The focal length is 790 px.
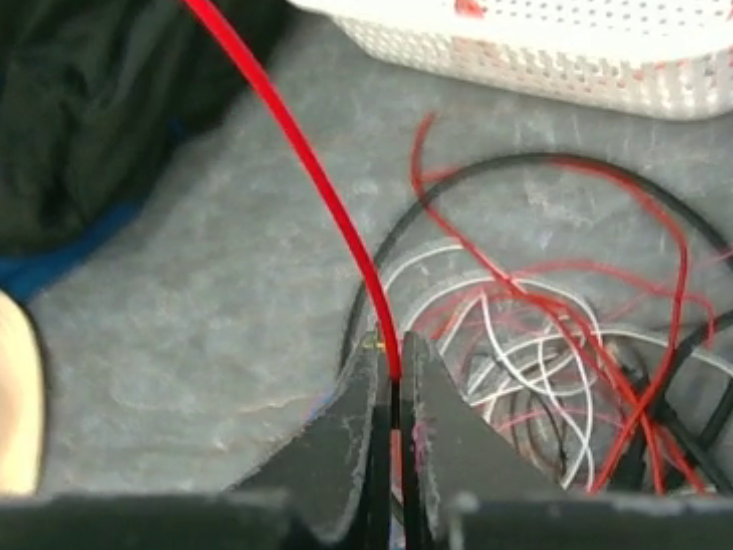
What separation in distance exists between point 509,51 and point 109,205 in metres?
0.305

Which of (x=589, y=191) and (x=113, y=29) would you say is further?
(x=113, y=29)

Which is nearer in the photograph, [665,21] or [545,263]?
[545,263]

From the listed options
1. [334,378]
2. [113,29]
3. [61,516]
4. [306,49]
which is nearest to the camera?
[61,516]

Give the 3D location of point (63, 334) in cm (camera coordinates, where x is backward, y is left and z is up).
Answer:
(-58.3, 21.9, -4.2)

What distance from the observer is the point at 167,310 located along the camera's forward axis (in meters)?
0.544

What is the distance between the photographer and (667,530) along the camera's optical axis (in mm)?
33

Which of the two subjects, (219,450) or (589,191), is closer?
(589,191)

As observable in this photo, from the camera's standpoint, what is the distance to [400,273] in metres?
0.464

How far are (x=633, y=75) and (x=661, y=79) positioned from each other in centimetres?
1.4

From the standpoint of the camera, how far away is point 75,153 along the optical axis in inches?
21.51

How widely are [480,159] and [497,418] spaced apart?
16.8 centimetres

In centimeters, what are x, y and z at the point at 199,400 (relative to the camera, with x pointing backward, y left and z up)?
(-49.3, 10.2, -7.7)

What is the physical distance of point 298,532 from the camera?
0.131ft

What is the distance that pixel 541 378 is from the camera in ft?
1.242

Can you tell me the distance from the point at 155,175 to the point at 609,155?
13.37 inches

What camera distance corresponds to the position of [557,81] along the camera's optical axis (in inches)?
16.92

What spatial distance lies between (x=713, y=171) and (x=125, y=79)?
38.3 centimetres

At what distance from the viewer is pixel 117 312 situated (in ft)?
1.860

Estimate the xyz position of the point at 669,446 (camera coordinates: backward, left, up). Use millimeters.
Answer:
(-334, -131, -74)

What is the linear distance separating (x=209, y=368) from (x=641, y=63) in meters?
0.311

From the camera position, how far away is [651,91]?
395mm

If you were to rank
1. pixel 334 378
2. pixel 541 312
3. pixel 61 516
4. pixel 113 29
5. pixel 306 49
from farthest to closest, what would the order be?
1. pixel 306 49
2. pixel 113 29
3. pixel 334 378
4. pixel 541 312
5. pixel 61 516
